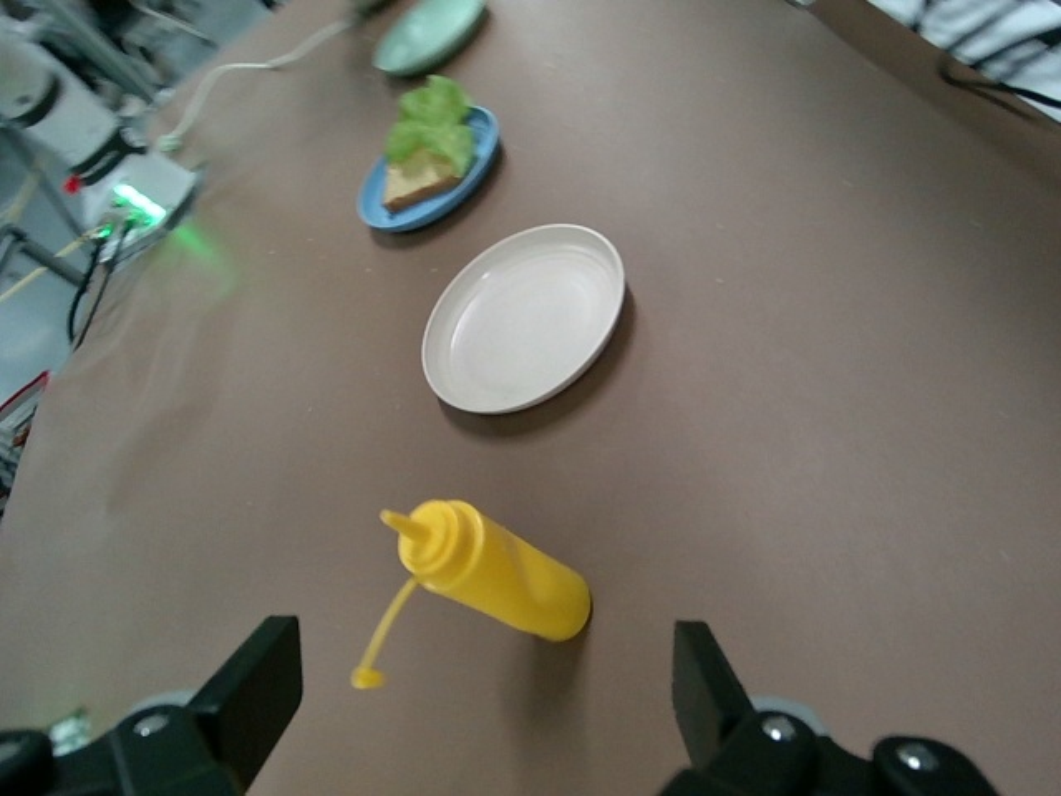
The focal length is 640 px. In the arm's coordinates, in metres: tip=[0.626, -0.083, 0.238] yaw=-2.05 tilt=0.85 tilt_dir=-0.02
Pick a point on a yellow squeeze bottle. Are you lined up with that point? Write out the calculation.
Yellow squeeze bottle: pixel (458, 554)
Where the gripper would land if it went straight down: (721, 747)
Offset right in the image ~ -0.076 m
Offset up in the image ~ 0.071 m
Image right, in the arm's axes = (cos(yaw), sin(yaw)) = (cos(-2.05), sin(-2.05)) = (-0.461, -0.887)
Image up, in the arm's axes = (-sin(yaw), cos(yaw)) = (0.887, -0.461)
Move = offset right * image right + offset up * image up = -0.076 * (-0.461, -0.887) + 0.071 * (0.887, -0.461) = (0.098, 0.035) m
New position = tip + move = (0.626, -0.083) + (0.098, 0.035) = (0.724, -0.048) m
Distance to move = sqrt(0.098**2 + 0.035**2) = 0.104 m
Lined up (within 0.02 m)? 0.104 >= 0.02, so no
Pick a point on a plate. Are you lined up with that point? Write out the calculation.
Plate: pixel (524, 319)
Where the gripper would land if it went straight down: (721, 747)
Offset right in the image ~ -0.111 m
Offset up in the image ~ 0.347 m
Image right, in the arm's axes = (cos(yaw), sin(yaw)) = (cos(-2.05), sin(-2.05)) = (-0.461, -0.887)
Image up, in the arm's axes = (-sin(yaw), cos(yaw)) = (0.887, -0.461)
Move = offset right * image right + offset up * image up = -0.111 * (-0.461, -0.887) + 0.347 * (0.887, -0.461) = (0.359, -0.062) m
New position = tip + move = (0.626, -0.083) + (0.359, -0.062) = (0.985, -0.145) m
Distance to move = sqrt(0.359**2 + (-0.062)**2) = 0.364 m
Lined up (within 0.02 m)? 0.364 >= 0.02, so no
